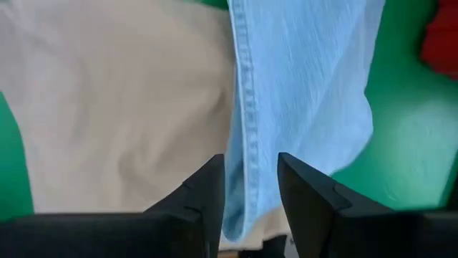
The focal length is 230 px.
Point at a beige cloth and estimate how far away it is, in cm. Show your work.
Position in the image: (117, 65)
Opposite edges: (10, 106), (231, 106)
Size in pixels = 231 - 10 = 221 px
Physical size ~ 18.2 cm
Distance from the camera = focal length * physical size / size in pixels = 230 * 18.2 / 221 = 18.9 cm
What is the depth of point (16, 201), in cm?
22.7
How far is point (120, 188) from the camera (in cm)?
21.0
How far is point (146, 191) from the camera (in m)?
0.219
